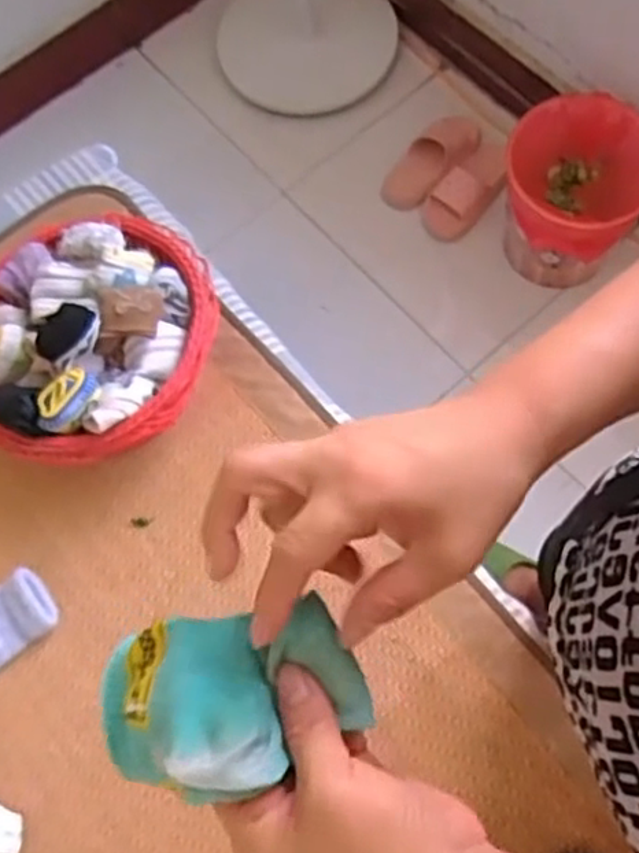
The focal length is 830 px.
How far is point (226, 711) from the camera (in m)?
0.328
